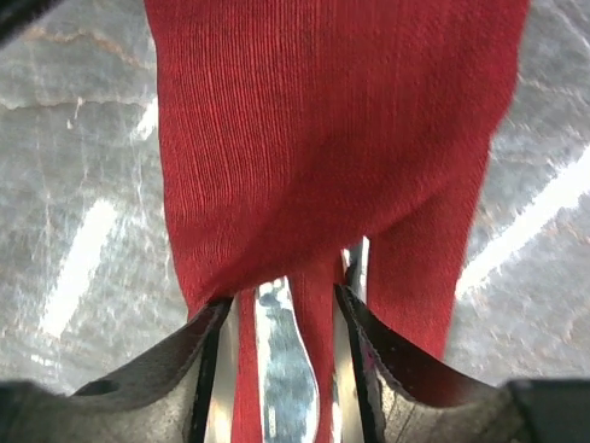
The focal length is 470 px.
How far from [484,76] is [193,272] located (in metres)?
0.10

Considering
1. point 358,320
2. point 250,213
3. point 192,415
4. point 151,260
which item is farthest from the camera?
point 151,260

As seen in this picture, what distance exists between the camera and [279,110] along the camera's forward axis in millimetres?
114

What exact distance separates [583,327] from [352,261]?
0.09 meters

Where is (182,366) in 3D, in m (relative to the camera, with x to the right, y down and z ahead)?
(-0.020, 0.026, 0.084)

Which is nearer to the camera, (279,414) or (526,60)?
(526,60)

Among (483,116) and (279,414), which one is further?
(279,414)

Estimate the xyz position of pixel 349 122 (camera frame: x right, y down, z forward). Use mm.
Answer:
(13, -24, 116)

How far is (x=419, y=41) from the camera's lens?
0.10 m

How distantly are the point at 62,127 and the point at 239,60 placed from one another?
0.07 metres

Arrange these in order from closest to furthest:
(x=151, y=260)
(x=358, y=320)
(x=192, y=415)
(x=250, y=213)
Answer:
1. (x=192, y=415)
2. (x=358, y=320)
3. (x=250, y=213)
4. (x=151, y=260)

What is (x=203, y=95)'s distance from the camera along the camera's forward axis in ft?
0.38

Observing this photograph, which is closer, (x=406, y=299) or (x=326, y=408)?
(x=406, y=299)

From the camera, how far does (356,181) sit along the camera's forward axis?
0.405 ft

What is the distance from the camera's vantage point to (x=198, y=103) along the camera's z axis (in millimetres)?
118

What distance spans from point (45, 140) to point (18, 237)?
0.154ft

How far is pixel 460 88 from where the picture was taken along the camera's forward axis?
10.9cm

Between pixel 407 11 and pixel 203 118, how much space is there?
0.177ft

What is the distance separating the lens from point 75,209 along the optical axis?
0.17 m

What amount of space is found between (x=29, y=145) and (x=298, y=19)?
4.16 inches

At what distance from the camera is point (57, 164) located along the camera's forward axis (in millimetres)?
159

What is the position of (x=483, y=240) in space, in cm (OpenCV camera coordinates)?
(6.1, 0.6, 15.4)

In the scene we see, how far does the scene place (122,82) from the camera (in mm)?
141
